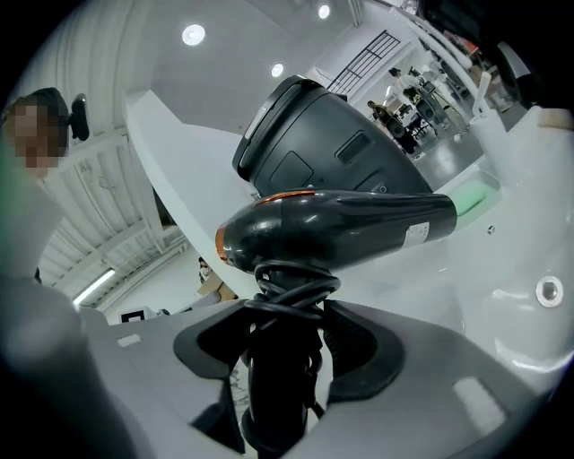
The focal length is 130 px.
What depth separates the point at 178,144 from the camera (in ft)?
1.455

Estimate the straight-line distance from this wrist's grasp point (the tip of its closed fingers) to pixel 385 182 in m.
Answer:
0.462

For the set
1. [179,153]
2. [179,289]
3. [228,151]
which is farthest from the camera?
[179,289]

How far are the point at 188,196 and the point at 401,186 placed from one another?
2.251 feet

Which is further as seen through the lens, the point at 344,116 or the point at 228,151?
the point at 228,151

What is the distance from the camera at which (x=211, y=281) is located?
142.0cm

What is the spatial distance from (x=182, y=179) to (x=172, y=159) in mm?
130

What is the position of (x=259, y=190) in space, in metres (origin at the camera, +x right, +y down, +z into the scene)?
(-0.120, -0.186, 0.585)

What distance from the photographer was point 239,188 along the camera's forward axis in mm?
518

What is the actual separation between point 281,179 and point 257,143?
17.8cm

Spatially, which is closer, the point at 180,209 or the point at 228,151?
the point at 180,209

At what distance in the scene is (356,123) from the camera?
1.110ft

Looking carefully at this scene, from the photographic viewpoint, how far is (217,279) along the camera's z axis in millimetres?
1466

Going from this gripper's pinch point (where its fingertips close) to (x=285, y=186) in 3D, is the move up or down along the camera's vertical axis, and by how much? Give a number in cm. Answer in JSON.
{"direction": "up", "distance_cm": 22.9}

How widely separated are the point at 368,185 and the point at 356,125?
20.1 cm

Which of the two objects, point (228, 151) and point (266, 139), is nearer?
point (266, 139)

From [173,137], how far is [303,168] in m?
0.625

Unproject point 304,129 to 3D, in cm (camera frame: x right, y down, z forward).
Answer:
(6.2, -35.2, 39.9)

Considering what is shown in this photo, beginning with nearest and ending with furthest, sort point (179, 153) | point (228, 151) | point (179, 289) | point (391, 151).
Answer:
1. point (391, 151)
2. point (179, 153)
3. point (228, 151)
4. point (179, 289)

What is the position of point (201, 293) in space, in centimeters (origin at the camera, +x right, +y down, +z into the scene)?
(-91.9, 66.6, 125.4)

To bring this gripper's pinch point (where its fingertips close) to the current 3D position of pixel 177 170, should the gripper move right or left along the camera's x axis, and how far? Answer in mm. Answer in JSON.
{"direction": "left", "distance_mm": 391}

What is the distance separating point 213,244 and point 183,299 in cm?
365.2

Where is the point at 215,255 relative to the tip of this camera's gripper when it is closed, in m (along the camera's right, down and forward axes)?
(-0.216, 0.020, 0.290)

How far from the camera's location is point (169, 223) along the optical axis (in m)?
2.287

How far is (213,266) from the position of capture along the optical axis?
0.472 meters

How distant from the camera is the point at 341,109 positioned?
340 mm

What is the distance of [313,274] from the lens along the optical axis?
10.0 cm
